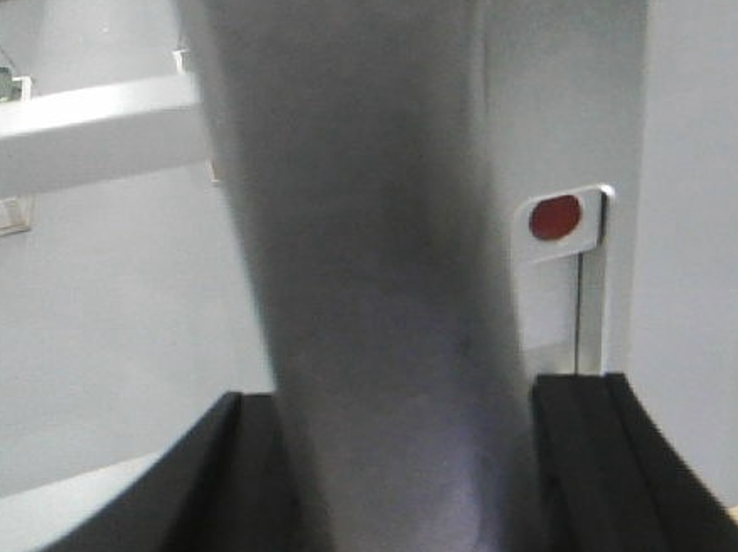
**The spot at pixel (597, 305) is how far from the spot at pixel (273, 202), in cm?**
About 19.9 cm, straight-line.

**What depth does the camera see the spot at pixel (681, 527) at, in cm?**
Its depth is about 7.8 cm.

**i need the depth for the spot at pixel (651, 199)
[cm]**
It's 23.1 cm away.

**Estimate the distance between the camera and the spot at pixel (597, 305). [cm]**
Looks like 25.5 cm.

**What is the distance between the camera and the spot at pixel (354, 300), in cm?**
Close to 7.9 cm.

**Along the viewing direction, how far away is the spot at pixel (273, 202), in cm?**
Somewhere near 7.3 cm.

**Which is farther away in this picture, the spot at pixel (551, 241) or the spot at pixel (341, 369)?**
The more distant is the spot at pixel (551, 241).

